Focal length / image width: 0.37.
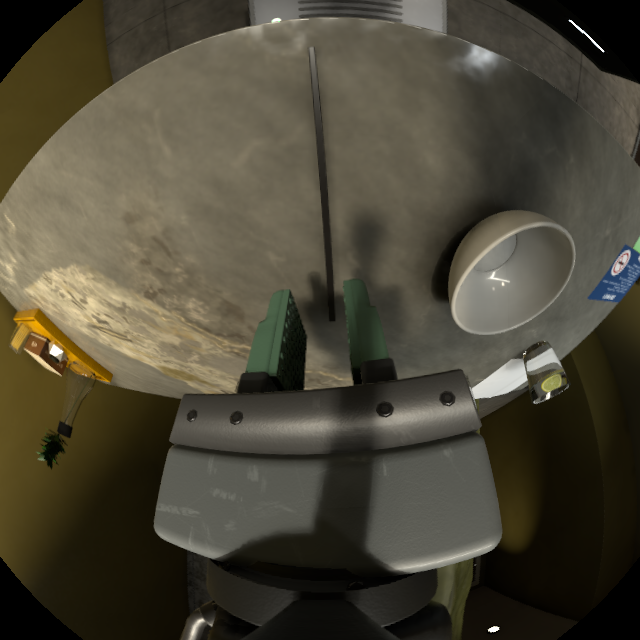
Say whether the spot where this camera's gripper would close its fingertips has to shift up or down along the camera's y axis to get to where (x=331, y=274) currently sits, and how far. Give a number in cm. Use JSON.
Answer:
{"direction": "up", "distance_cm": 3.3}

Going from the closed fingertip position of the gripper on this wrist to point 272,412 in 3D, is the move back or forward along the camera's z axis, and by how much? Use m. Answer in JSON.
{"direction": "back", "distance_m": 0.067}

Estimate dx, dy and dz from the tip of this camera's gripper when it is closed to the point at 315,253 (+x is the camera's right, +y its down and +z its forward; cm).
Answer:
(-0.5, -4.8, 5.3)

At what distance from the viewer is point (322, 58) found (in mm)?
72

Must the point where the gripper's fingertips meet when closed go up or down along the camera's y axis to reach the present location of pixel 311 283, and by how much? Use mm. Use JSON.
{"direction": "up", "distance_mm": 28}

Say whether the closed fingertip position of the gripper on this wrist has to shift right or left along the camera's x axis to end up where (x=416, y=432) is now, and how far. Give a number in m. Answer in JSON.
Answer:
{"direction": "right", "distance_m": 0.022}

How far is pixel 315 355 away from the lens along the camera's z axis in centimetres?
31.6

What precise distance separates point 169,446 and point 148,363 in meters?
0.873

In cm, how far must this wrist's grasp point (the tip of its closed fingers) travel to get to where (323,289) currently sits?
8.8

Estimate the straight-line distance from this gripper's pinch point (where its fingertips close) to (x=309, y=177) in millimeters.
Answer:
86

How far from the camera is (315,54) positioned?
68mm

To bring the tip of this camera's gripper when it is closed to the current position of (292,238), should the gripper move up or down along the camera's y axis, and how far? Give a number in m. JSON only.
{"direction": "up", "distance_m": 0.057}

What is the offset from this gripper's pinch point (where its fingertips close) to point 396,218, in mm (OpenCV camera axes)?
(53, -68, 24)

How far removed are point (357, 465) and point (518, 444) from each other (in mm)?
2476

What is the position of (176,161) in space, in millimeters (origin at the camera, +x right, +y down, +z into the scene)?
(-96, -106, 116)

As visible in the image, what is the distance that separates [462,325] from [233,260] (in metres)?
0.194

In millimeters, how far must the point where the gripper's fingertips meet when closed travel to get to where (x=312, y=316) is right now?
118

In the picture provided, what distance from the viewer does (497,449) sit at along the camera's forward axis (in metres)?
1.698

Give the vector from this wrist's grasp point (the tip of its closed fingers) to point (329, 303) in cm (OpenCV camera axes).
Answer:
(0.7, -1.1, 9.1)

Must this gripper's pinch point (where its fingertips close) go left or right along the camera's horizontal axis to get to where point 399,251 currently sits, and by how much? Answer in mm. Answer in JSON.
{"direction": "right", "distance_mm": 62}
